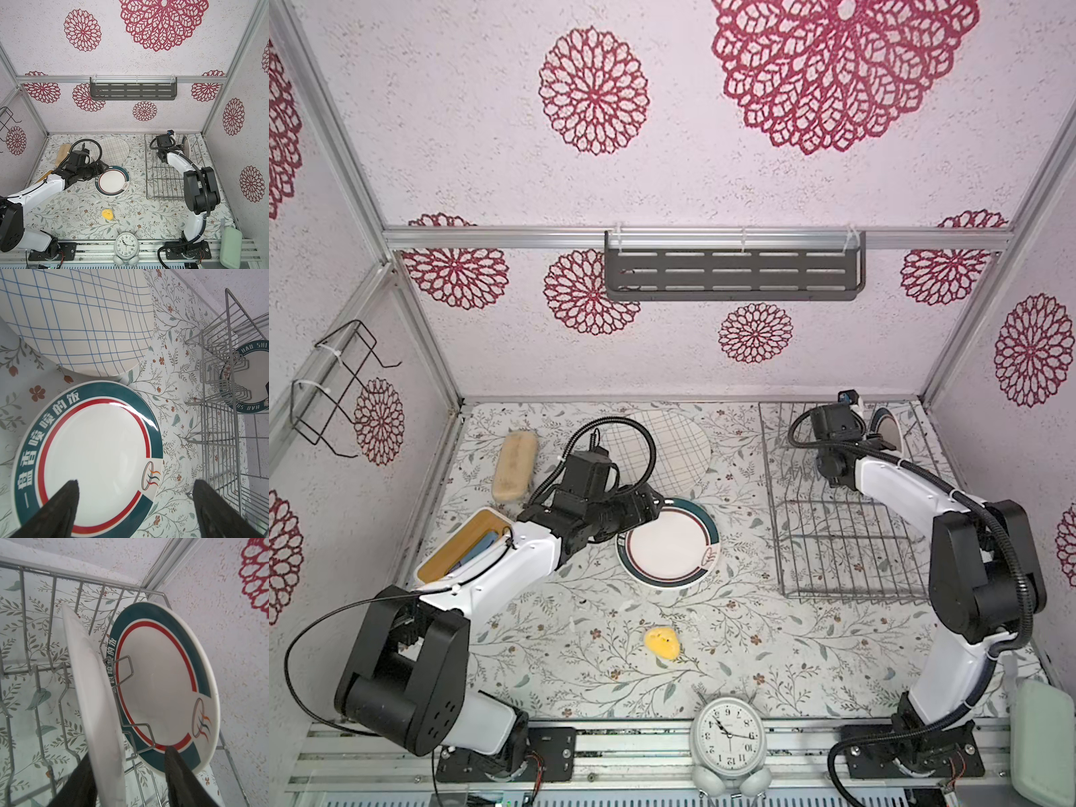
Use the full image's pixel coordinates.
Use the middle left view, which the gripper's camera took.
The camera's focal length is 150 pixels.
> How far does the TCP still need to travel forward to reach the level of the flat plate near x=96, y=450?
Approx. 9.6 cm
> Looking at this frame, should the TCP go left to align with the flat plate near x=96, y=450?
Yes
